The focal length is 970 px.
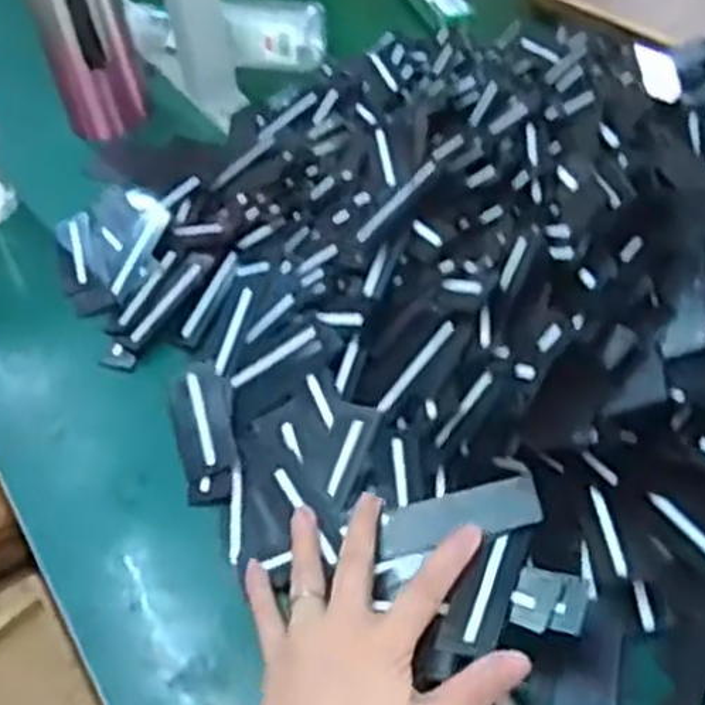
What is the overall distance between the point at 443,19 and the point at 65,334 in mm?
499

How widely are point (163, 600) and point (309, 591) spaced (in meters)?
0.10

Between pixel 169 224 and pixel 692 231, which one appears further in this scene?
pixel 169 224

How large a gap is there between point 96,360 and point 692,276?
16.29 inches

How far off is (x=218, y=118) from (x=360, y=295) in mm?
333

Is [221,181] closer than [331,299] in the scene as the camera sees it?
No

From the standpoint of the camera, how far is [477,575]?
1.725 feet

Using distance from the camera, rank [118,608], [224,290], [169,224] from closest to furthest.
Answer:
[118,608] → [224,290] → [169,224]

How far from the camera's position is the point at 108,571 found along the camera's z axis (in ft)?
1.96

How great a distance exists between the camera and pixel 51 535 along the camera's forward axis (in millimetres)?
618

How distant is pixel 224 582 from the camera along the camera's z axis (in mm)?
577

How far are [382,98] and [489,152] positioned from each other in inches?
6.50

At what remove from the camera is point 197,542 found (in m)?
0.60

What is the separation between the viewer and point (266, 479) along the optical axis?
610 millimetres

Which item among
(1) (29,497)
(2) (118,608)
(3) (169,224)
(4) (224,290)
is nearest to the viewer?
(2) (118,608)

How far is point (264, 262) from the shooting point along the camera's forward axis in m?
0.72

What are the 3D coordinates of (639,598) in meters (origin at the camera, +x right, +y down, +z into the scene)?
(0.152, 0.129, 0.529)

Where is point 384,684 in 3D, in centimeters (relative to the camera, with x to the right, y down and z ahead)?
(1.5, 15.9, 48.5)

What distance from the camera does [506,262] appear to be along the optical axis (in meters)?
0.61

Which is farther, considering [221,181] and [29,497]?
[221,181]

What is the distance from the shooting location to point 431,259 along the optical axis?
0.65m

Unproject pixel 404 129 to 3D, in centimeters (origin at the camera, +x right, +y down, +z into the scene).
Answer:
(4.1, -17.7, 75.9)

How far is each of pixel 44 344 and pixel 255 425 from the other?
20.2 cm
